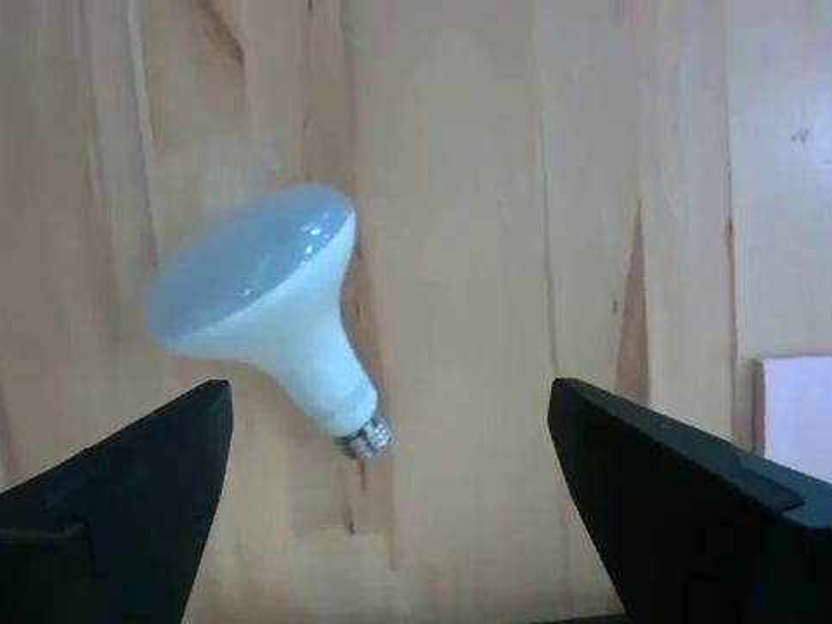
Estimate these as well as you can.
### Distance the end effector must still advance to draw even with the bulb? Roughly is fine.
10cm in the pointing direction.

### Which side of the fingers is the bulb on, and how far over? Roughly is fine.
Roughly 4cm left.

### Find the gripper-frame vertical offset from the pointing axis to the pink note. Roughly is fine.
Shift 10cm down to line up.

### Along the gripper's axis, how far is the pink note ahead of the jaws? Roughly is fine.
15cm in the pointing direction.

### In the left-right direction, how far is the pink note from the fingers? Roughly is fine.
It comes to 23cm right.

